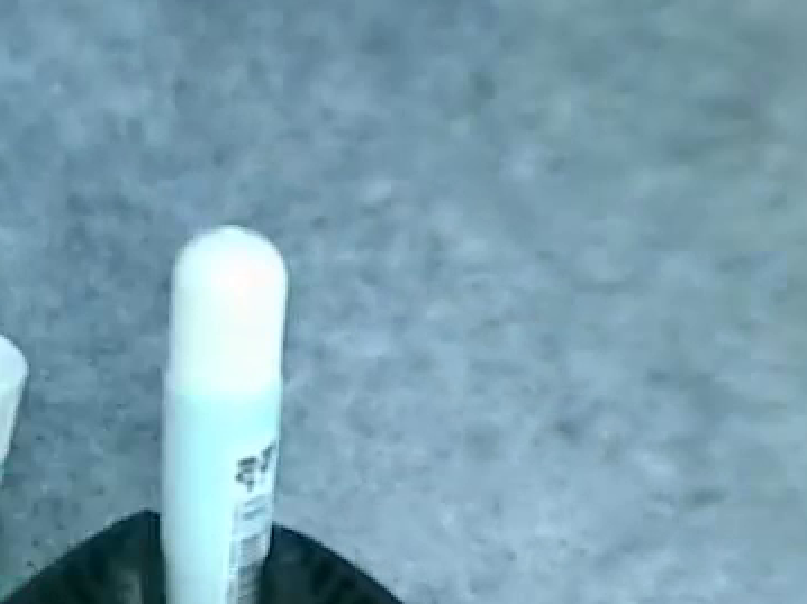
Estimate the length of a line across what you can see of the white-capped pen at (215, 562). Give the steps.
Physical size ≈ 1.2 cm
Edge pixels: (162, 558), (261, 567)
Size in the image = √((261 - 162)² + (567 - 558)²) = 99 px
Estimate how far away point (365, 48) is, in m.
0.117
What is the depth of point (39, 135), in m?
0.122
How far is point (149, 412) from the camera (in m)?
0.138
